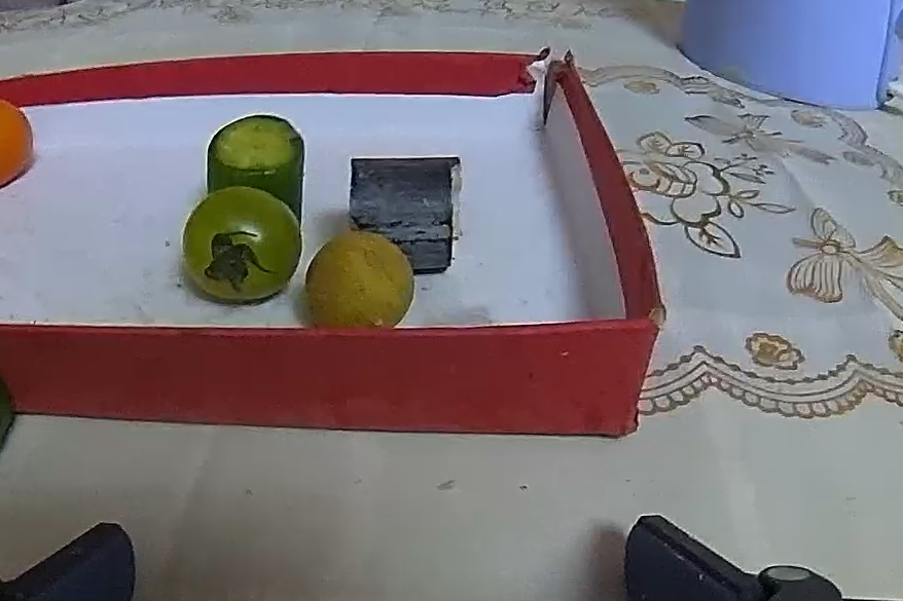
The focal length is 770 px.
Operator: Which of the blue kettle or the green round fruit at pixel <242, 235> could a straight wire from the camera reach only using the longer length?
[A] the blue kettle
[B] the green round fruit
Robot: A
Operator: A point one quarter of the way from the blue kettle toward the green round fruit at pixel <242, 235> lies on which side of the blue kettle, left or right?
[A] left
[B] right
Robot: A
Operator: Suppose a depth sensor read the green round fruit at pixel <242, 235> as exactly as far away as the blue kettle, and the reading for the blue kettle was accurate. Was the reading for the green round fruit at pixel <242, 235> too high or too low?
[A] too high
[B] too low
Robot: A
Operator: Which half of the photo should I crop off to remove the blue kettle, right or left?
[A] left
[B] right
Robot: B
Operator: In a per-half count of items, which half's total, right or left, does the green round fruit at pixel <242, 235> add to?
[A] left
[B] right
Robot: A
